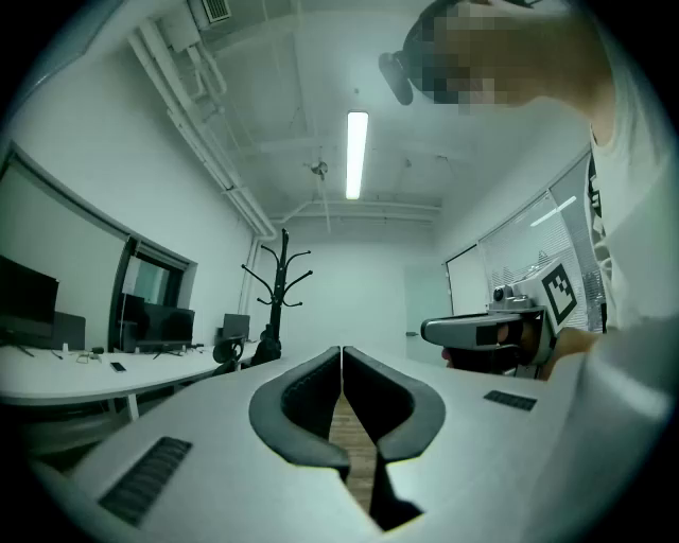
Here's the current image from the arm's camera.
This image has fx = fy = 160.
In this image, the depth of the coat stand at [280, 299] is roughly 79.0cm.
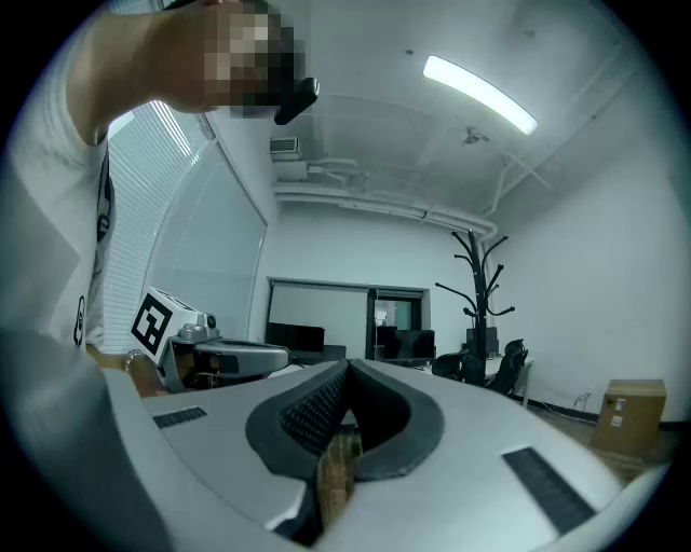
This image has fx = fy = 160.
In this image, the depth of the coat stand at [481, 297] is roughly 59.9cm.
